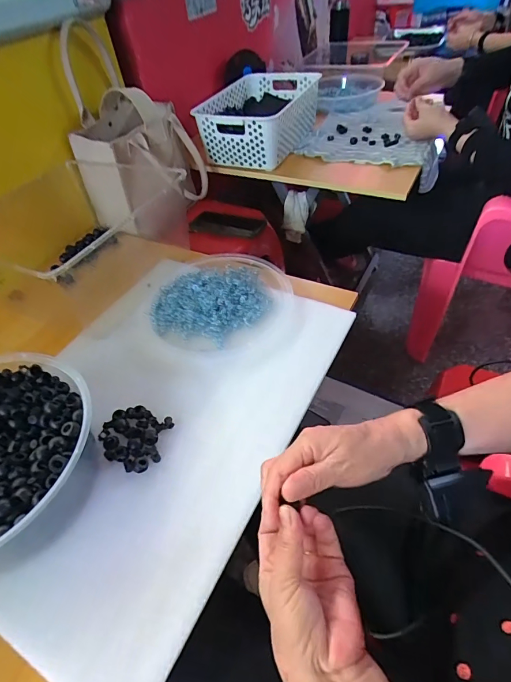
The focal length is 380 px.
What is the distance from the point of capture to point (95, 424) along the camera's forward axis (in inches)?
19.30

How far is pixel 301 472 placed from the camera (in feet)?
1.04

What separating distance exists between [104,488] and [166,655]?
17.7 cm

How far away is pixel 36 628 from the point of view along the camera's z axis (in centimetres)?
35.5

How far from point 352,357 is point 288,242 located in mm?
366

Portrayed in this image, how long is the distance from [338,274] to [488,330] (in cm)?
47.8

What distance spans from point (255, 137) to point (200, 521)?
702 mm

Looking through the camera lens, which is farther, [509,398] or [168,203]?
[168,203]

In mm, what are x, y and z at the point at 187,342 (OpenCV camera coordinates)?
(-101, 2, 564)

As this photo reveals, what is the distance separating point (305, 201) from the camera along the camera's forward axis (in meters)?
0.95

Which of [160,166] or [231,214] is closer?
[160,166]

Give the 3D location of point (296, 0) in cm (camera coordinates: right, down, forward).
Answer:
(11.3, -94.1, 106.0)

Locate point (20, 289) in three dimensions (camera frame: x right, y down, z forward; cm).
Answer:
(-42.7, -9.3, 69.5)

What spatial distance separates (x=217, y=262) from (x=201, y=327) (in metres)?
0.16

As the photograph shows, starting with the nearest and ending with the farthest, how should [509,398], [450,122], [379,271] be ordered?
[509,398] → [450,122] → [379,271]

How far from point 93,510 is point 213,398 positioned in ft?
0.61

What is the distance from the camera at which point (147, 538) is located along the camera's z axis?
0.41 metres

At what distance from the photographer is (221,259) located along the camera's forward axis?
0.69 meters

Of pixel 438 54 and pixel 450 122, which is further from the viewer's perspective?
pixel 438 54

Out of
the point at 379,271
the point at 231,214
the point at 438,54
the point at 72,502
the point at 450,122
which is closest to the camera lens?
the point at 72,502

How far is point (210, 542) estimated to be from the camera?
0.40 metres

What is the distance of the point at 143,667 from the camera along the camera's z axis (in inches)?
13.17

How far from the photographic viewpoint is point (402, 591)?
41.1 centimetres
